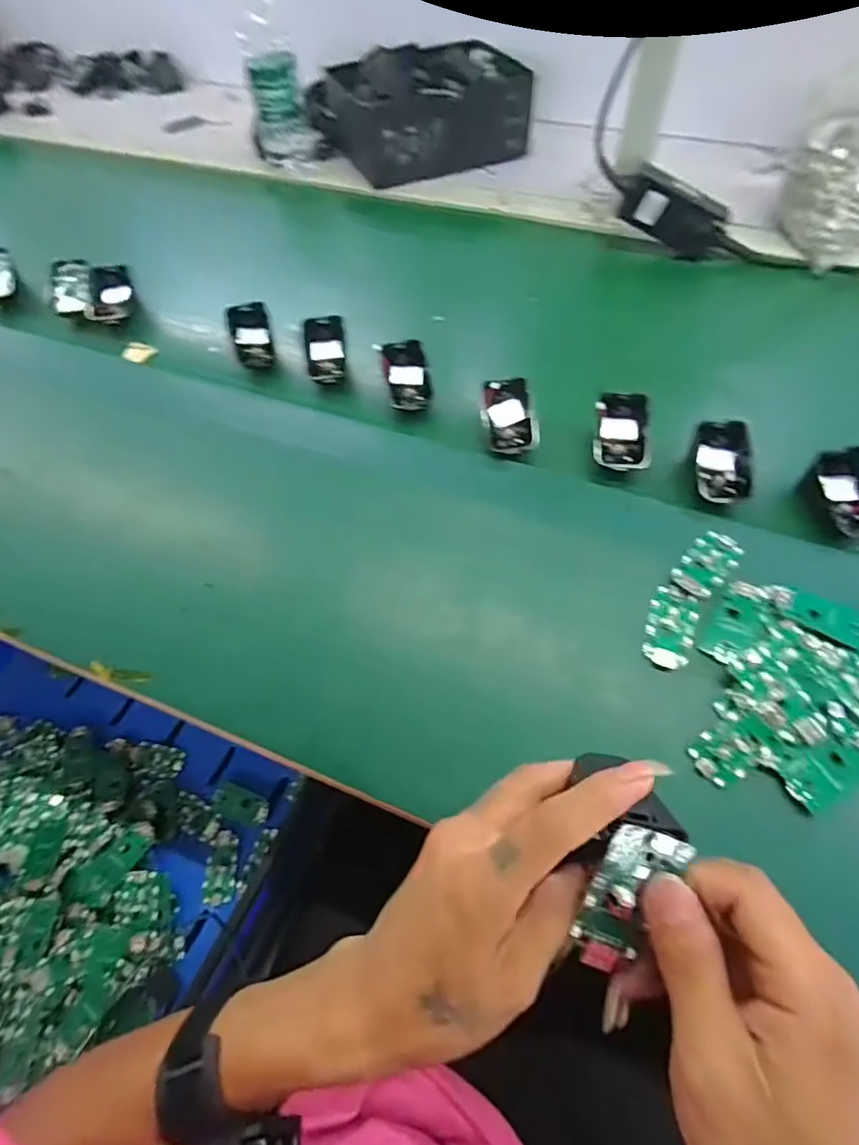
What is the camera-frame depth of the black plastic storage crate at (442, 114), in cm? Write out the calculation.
Edges: (327, 104), (532, 104)
True size across the view ≈ 28.5 cm
Size in the image = 532 - 327 = 205 px
Focal length ≈ 530 px
Depth = focal length * true size / size in the image = 530 * 28.5 / 205 = 73.7 cm
